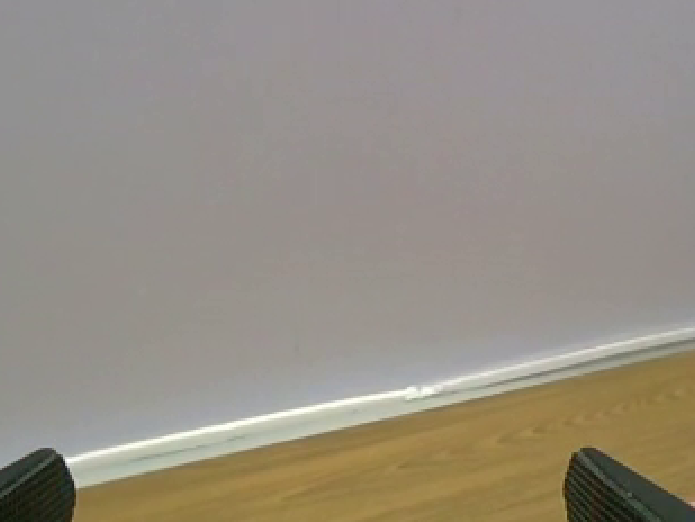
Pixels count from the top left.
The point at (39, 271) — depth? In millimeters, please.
637
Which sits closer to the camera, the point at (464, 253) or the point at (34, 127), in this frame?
point at (34, 127)
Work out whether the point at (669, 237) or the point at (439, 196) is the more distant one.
point at (669, 237)
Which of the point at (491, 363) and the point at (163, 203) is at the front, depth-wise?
point at (163, 203)
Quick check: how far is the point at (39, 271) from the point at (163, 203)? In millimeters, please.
101
